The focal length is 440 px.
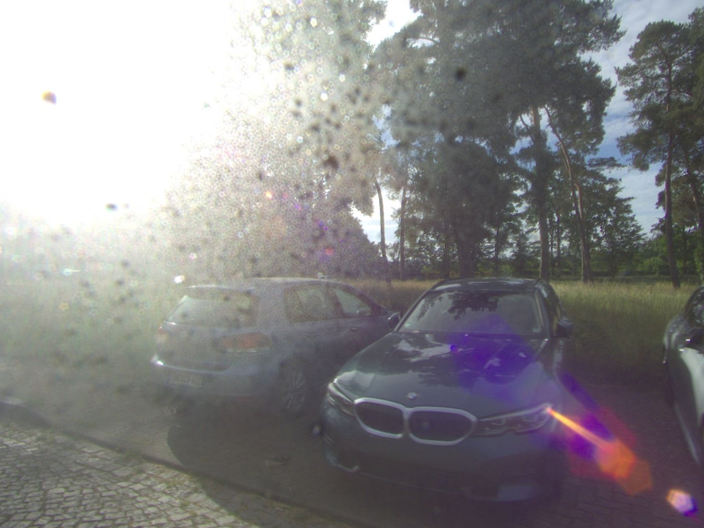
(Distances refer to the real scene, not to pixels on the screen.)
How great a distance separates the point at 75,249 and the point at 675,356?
63.1m

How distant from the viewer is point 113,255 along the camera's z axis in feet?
173

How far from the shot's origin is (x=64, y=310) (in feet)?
29.4

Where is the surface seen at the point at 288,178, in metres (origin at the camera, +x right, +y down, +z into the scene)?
(-3.36, -4.38, 23.88)

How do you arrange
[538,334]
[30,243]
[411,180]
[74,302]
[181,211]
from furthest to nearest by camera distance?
[30,243] > [181,211] > [74,302] > [411,180] > [538,334]

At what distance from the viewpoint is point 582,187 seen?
4986 centimetres

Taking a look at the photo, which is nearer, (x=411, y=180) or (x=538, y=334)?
(x=538, y=334)

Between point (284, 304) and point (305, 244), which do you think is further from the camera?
point (305, 244)

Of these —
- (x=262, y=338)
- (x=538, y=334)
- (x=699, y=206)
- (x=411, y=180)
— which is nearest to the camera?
(x=262, y=338)

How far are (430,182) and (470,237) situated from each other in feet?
137

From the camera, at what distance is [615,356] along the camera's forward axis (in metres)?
5.61

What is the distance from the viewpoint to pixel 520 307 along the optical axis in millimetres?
4854

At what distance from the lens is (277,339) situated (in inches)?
180

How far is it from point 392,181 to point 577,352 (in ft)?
14.9

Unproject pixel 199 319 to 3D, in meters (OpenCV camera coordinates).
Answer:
(-1.63, 0.57, 4.85)

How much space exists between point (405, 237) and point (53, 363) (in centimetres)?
4884

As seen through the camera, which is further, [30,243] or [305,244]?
[30,243]

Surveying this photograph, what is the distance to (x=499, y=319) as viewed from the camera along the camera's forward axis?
582cm

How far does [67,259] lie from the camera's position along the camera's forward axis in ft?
187

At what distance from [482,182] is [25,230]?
71.1 metres

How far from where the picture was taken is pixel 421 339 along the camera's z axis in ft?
15.3

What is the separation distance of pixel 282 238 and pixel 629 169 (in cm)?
2869

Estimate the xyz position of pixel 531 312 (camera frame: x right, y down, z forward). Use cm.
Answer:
(200, 52, 475)
